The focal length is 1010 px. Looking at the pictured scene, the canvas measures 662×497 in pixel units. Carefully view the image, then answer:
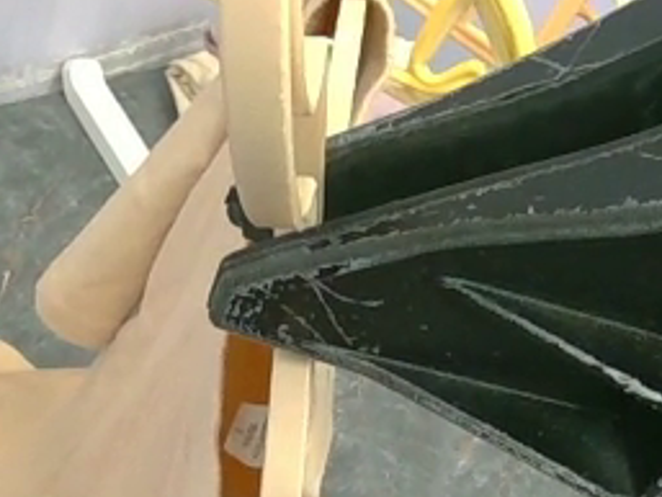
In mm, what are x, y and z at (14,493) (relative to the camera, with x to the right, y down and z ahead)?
(-170, 130, 519)

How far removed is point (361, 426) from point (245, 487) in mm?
587

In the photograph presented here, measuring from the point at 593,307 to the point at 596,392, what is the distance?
19mm

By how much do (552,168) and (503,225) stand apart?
11 mm

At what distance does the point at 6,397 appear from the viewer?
57.9 centimetres

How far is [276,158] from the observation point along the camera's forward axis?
10.9 centimetres

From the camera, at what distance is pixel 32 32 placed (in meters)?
0.792

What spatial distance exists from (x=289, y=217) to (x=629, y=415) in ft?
0.261

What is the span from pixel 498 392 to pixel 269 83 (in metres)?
0.087

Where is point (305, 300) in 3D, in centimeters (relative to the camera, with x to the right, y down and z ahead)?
(-0.4, 0.8, 15.7)

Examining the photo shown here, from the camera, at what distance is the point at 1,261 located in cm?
71.6

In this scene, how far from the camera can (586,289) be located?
15.4 centimetres

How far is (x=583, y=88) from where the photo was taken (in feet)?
0.507

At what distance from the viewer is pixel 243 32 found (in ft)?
0.320

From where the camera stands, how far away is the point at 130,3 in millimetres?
847

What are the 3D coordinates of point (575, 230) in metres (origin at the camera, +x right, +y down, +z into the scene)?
(0.033, -0.002, 0.139)

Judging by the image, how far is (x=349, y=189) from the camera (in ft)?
0.547
